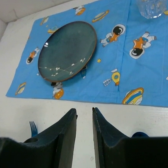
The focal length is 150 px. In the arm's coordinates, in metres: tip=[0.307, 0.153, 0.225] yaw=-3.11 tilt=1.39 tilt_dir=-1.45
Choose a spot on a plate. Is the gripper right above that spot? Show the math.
Plate: at (67, 51)
Where the gripper would land: (134, 142)
Offset right in the picture ≈ -0.160 m
Offset up in the picture ≈ 0.286 m
Picture right, in the arm's axes = (cos(yaw), sin(yaw)) = (cos(-3.11), sin(-3.11)) = (-1.000, -0.032)
Picture up, in the arm's axes = (-sin(yaw), cos(yaw)) = (0.032, -1.000)
Move = offset right * picture right + offset up * picture up = -0.160 * (-1.000, -0.032) + 0.286 * (0.032, -1.000) = (0.169, -0.281) m
Goal = tip + move = (0.307, 0.153) + (0.169, -0.281) = (0.476, -0.128) m
Length of the move = sqrt(0.169^2 + (-0.281)^2) = 0.328 m
Lined up (within 0.02 m)? 0.328 >= 0.02, so no
